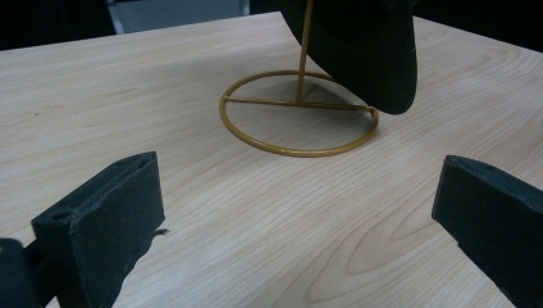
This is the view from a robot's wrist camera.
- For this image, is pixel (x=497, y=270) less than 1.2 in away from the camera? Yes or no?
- No.
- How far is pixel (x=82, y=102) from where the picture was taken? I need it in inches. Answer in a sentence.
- The depth of pixel (x=82, y=102) is 11.3 in.
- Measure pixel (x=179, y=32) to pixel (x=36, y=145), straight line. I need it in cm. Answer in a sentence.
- The Euclidean distance from pixel (x=179, y=32) to pixel (x=36, y=145) measures 30.2 cm.
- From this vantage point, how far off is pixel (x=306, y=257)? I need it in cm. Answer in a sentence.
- The depth of pixel (x=306, y=257) is 16.2 cm.
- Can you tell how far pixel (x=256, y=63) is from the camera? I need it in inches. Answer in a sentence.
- Seen from the camera, pixel (x=256, y=63) lies at a depth of 14.6 in.
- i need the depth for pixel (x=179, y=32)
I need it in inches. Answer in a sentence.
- The camera is separated from pixel (x=179, y=32) by 18.0 in.
